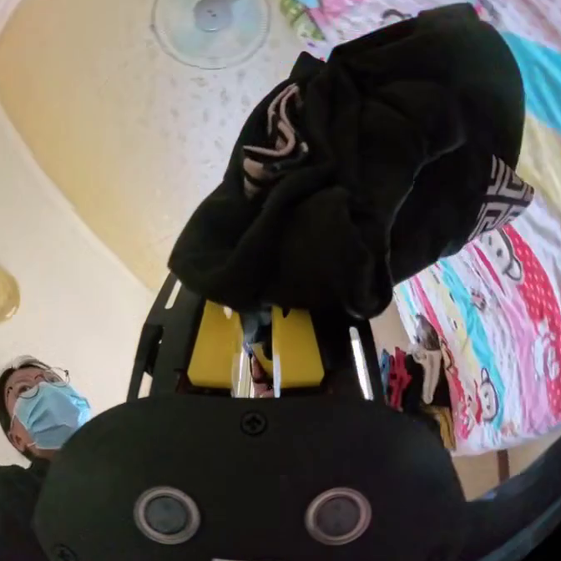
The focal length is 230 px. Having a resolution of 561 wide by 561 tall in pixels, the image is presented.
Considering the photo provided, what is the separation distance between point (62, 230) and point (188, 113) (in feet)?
4.772

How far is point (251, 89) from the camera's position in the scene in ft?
3.177

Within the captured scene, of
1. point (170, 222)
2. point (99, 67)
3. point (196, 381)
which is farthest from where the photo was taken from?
point (170, 222)

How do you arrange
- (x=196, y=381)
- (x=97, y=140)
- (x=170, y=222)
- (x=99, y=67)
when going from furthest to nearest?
(x=170, y=222), (x=97, y=140), (x=99, y=67), (x=196, y=381)

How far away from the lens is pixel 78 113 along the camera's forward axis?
88.8cm

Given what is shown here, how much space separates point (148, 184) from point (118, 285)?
1158 millimetres

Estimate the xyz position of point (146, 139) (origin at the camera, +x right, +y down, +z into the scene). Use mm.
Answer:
(-827, -854, 1122)

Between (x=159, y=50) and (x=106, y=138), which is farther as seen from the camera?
(x=106, y=138)

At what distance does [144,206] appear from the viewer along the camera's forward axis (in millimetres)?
1503

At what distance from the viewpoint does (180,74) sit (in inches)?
33.70

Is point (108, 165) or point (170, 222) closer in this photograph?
point (108, 165)

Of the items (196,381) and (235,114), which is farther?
(235,114)

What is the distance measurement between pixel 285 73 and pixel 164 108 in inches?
28.16

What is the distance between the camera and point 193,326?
2.89 inches

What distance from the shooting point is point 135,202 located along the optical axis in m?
1.469

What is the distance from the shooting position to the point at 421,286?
95.0cm

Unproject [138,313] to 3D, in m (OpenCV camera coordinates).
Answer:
(-1.457, 0.389, 2.171)

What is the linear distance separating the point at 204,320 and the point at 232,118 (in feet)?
4.517

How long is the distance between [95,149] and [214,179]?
90.8 cm

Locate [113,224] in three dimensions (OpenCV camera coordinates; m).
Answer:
(-1.401, -0.435, 1.617)

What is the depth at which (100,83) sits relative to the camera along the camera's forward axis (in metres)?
0.782

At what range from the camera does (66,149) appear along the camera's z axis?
1059 millimetres

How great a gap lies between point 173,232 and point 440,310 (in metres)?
1.785
